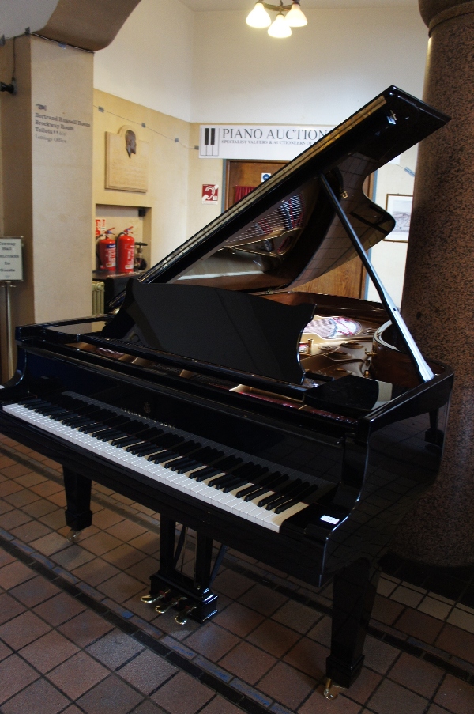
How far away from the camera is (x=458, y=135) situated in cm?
228

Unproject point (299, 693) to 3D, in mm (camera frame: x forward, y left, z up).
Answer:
(1834, -199, -1080)

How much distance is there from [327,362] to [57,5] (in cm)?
295

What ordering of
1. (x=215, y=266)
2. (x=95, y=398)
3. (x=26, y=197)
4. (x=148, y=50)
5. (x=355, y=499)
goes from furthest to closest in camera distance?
1. (x=148, y=50)
2. (x=26, y=197)
3. (x=215, y=266)
4. (x=95, y=398)
5. (x=355, y=499)

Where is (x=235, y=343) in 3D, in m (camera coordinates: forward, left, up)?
(1.92, 0.01, 0.05)

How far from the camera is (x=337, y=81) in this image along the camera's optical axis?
7000mm

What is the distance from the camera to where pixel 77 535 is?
2.66 metres

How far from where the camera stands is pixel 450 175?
2.32 meters

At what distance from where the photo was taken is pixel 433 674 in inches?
77.1

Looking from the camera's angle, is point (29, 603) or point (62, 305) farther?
point (62, 305)

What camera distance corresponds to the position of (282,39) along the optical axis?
704 cm

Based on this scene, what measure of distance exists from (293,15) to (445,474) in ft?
15.1

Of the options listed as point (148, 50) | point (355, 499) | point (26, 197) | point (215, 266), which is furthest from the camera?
point (148, 50)

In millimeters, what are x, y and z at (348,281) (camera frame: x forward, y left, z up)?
(7570, -1480, 1004)

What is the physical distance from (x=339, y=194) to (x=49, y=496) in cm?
216

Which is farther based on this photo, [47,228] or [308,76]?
[308,76]

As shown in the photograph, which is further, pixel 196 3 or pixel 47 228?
pixel 196 3

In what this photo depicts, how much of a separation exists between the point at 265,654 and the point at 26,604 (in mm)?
937

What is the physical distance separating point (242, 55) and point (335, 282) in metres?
3.09

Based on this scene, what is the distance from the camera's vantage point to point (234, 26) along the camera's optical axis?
7.12m

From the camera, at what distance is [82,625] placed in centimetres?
210

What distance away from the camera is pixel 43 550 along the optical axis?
2.56 meters

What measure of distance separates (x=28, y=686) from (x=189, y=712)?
52 centimetres
